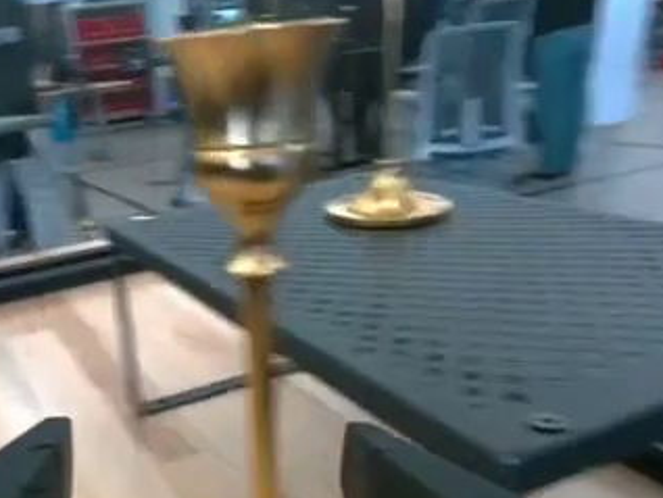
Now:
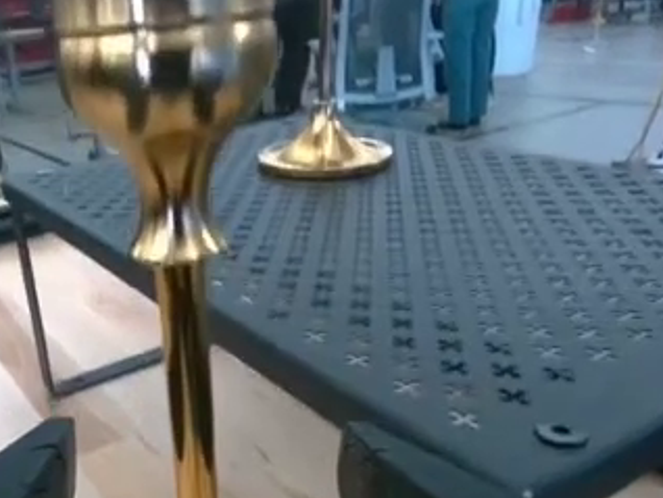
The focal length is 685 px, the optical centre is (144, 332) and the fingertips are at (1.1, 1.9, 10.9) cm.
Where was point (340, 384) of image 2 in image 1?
[379, 385]
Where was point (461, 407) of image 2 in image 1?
[472, 403]
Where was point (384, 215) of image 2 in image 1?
[437, 259]
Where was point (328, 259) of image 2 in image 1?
[382, 294]
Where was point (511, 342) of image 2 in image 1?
[523, 359]
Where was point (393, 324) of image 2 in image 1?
[429, 344]
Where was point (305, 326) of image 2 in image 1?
[357, 344]
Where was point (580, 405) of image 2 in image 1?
[569, 404]
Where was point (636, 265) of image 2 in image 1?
[647, 303]
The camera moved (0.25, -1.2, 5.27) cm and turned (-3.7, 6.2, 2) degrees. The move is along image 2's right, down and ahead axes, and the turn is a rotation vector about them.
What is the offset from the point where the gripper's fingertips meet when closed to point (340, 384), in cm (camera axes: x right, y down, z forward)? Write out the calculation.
Match in image 1: (379, 385)
Lens distortion: small
Corrected for the turn = (379, 385) rotated by (3.7, -6.2, -2) degrees = (299, 333)
Shift in y = 333 - 384 = -51 px
Pixels from centre = 333 - 332 = 1 px
Depth = (focal length · move down - pixels from centre · move ahead) / shift = (685 · (-1.2) - 1 · 5.27) / (-51) = (-822 - 5.27) / (-51) = -827.27 / (-51) = 16.2 cm
Right of the camera = (x - centre x) · depth / focal length = (340 - 144) · 16.2 / 685 = 4.6 cm
Down from the camera = (y - centre y) · depth / focal length = (384 - 332) · 16.2 / 685 = 1.2 cm
From the fingertips = (right, down, depth) - fingertips = (4.6, 1.2, 16.2) - (1.1, 1.9, 10.9) = (3.5, -0.7, 5.3) cm
Between the fingers? no
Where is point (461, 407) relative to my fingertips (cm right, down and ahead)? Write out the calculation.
Match in image 1: (472, 403)
Lens distortion: small
Corrected for the turn = (472, 403) rotated by (3.7, -6.2, -2) degrees = (385, 347)
Shift in x = 385 - 461 = -76 px
Pixels from centre = 385 - 144 = 241 px
Depth = (focal length · move right - pixels from centre · move ahead) / shift = (685 · 0.25 - 241 · 5.27) / (-76) = (171.25 - 1270.07) / (-76) = -1098.82 / (-76) = 14.5 cm
Right of the camera = (x - centre x) · depth / focal length = (461 - 144) · 14.5 / 685 = 6.7 cm
Down from the camera = (y - centre y) · depth / focal length = (407 - 332) · 14.5 / 685 = 1.6 cm
From the fingertips = (right, down, depth) - fingertips = (6.7, 1.6, 14.5) - (1.1, 1.9, 10.9) = (5.6, -0.3, 3.6) cm
Between the fingers? no
